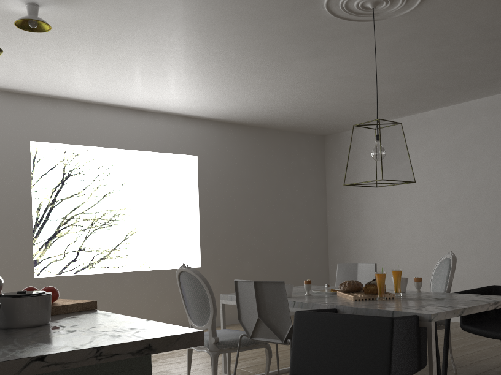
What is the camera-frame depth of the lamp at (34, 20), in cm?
319.0
